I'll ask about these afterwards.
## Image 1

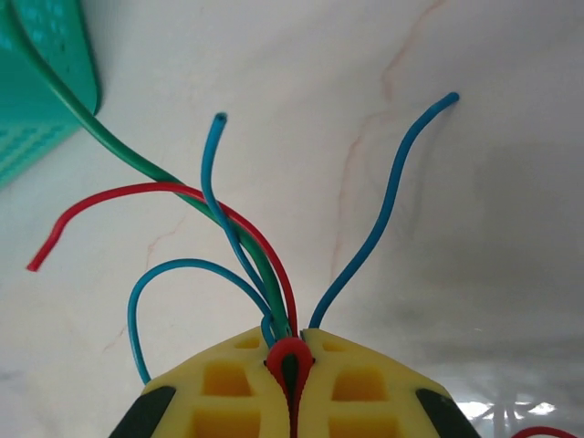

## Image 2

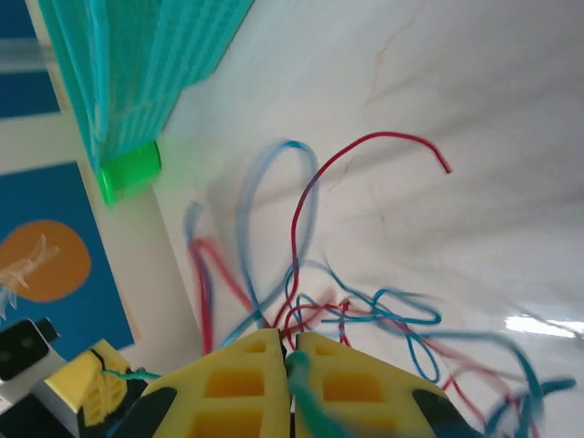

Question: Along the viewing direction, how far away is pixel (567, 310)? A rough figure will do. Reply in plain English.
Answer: Roughly 12 centimetres.

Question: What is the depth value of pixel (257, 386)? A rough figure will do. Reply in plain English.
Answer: 7 centimetres, roughly.

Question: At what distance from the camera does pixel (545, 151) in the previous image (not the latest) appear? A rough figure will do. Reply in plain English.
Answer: I'd say 10 centimetres.

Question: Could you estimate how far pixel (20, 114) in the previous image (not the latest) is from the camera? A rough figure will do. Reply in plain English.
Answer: 16 centimetres from the camera.

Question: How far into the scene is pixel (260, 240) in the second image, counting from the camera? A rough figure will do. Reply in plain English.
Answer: Its depth is about 33 centimetres.

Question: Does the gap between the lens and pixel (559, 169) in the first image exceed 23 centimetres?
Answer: No.

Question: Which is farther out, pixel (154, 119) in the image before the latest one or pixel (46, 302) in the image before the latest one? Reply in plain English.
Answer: Pixel (46, 302) in the image before the latest one.

